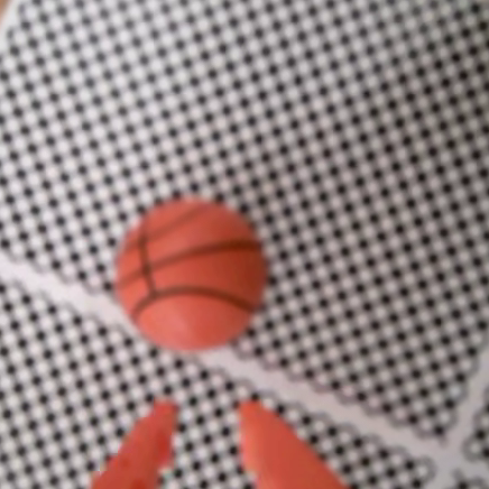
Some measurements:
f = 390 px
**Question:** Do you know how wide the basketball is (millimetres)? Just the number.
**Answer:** 52

